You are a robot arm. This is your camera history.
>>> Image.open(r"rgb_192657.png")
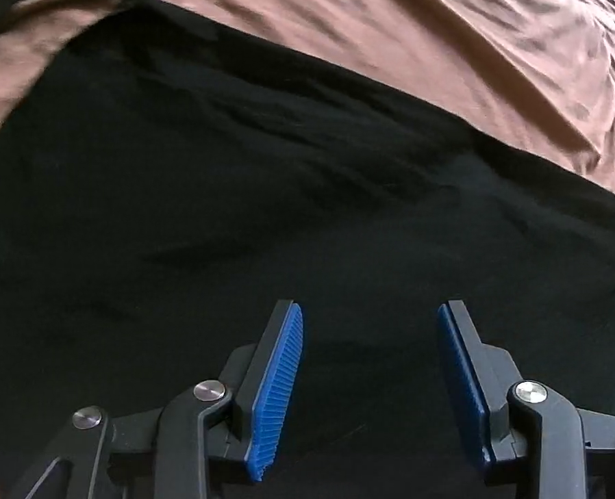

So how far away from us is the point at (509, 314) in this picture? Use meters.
0.196
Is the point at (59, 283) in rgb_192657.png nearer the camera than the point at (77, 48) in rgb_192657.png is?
Yes.
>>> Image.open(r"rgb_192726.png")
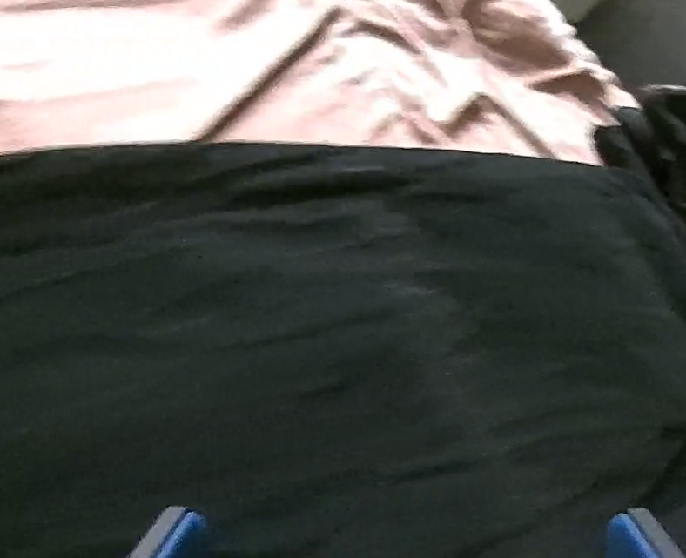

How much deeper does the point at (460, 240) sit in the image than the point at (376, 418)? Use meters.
0.067
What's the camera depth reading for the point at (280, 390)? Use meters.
0.177
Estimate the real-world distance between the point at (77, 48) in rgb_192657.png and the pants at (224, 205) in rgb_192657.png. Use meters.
0.126
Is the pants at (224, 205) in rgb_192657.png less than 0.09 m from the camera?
No.
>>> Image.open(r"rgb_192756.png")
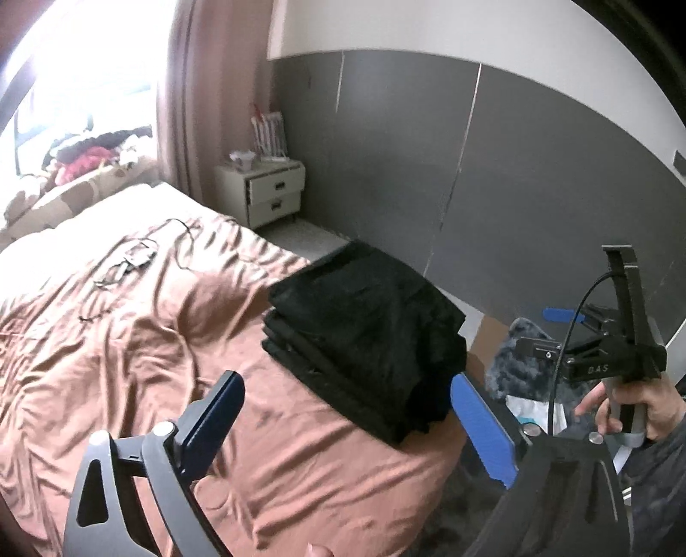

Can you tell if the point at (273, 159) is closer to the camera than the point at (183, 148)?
No.
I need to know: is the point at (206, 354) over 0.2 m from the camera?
Yes.
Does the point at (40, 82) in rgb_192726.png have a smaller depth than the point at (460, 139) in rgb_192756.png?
Yes.
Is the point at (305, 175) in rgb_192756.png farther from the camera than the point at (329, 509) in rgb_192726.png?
Yes.
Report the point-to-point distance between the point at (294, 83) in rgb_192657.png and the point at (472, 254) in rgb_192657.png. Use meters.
0.134
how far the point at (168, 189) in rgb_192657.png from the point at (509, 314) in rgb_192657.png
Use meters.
0.176
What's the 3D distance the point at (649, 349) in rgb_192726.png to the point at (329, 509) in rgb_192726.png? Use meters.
0.197
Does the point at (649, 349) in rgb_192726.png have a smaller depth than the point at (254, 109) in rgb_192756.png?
Yes.
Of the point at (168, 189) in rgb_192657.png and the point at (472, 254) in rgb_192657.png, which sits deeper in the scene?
point at (472, 254) in rgb_192657.png
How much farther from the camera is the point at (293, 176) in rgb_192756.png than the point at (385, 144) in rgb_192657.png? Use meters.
1.126
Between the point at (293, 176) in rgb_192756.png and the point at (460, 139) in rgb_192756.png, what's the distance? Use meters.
0.907
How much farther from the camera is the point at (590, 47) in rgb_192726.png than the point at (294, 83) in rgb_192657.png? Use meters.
1.178
